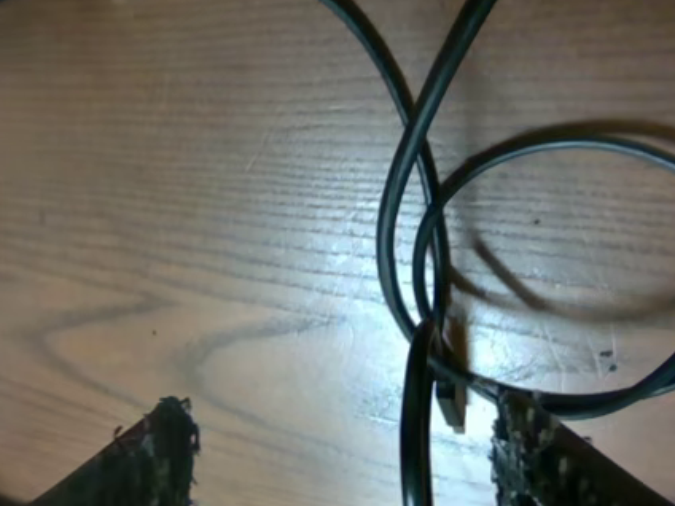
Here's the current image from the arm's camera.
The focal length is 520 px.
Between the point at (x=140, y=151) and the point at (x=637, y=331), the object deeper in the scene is the point at (x=140, y=151).
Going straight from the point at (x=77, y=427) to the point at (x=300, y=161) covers 23 cm.
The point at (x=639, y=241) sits 17 cm from the camera.
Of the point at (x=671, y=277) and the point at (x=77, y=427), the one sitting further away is the point at (x=77, y=427).
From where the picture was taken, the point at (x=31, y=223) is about 25 cm away.
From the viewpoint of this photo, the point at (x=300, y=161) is 19 cm away.
